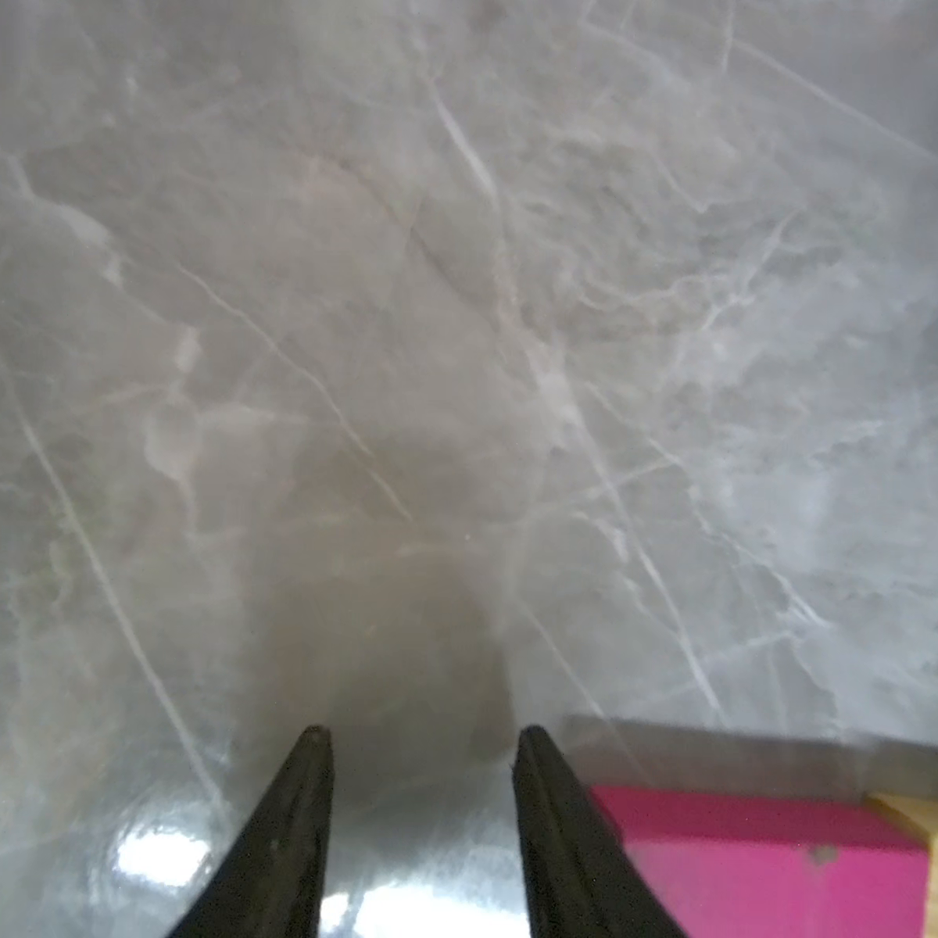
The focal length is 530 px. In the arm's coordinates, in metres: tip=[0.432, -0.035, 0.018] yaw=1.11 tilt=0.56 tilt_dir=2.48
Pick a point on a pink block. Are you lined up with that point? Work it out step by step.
Pink block: at (752, 868)
Going straight down, the gripper lands at: (420, 748)
Gap right in the image ≈ 0.057 m
Gap up in the image ≈ -0.016 m
Image right, in the arm's axes = (cos(yaw), sin(yaw)) = (cos(1.11), sin(1.11)) = (0.445, 0.896)
Image up, in the arm's axes = (-sin(yaw), cos(yaw)) = (-0.896, 0.445)
Move = gap right × image right + gap up × image up = 0.057 × (0.445, 0.896) + (-0.016) × (-0.896, 0.445) = (0.040, 0.044) m
New position = tip + move = (0.432, -0.035) + (0.040, 0.044) = (0.472, 0.009) m
Length of the move = √(0.040² + 0.044²) = 0.059 m
Lined up (within 0.02 m)? 0.059 ≥ 0.02, so no
